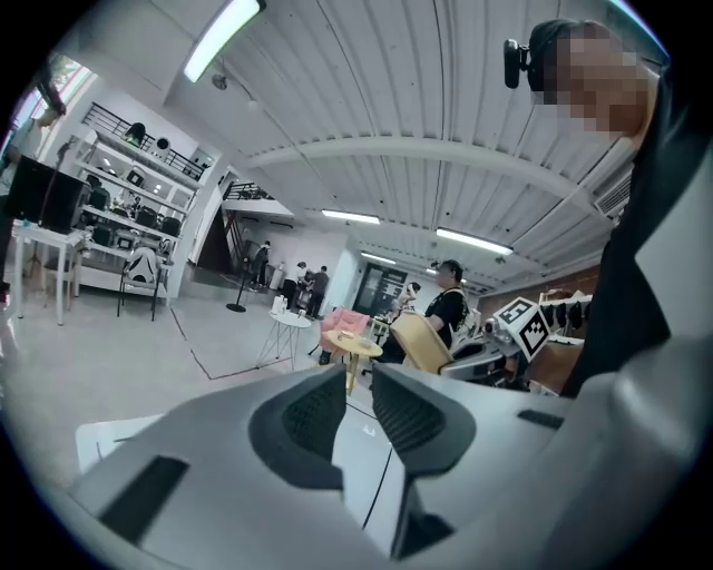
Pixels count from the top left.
**Question:** Which of these two is further from the camera: the point at (231, 338), the point at (484, 298)? Answer in JSON.
**Answer:** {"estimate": "point at (484, 298)"}

**Question:** Determine the distance from the point at (470, 172) to the point at (220, 317). Report lengths in feet. Answer in JSON.
**Answer:** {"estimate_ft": 13.7}

**Question:** How far off is the point at (272, 153) from whoever took this picture, in feet? Answer in JSON.
**Answer:** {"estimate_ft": 7.2}

